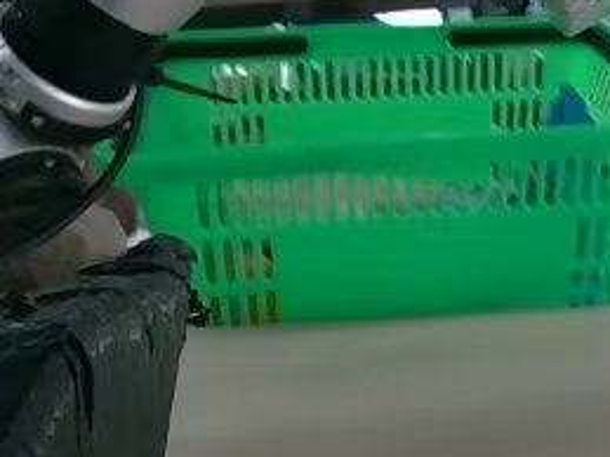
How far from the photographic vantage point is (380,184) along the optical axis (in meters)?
0.589

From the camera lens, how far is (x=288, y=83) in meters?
0.814

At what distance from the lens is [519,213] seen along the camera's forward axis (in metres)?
0.597

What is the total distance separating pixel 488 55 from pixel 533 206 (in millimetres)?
251

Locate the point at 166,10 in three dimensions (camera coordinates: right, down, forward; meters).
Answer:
(-0.051, -0.082, 0.356)

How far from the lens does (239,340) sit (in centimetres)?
59.4

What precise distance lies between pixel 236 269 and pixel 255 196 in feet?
0.175

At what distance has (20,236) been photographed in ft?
1.299

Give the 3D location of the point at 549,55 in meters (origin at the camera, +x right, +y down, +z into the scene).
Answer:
(0.217, -0.152, 0.802)

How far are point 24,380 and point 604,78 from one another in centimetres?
76.7

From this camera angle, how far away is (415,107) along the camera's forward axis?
2.668ft

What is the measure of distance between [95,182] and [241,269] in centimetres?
21.5

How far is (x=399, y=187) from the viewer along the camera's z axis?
59.0 cm

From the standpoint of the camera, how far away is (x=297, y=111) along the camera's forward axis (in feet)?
2.673

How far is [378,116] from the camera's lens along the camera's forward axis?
816 millimetres

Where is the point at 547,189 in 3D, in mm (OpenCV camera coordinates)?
(158, -25, 591)
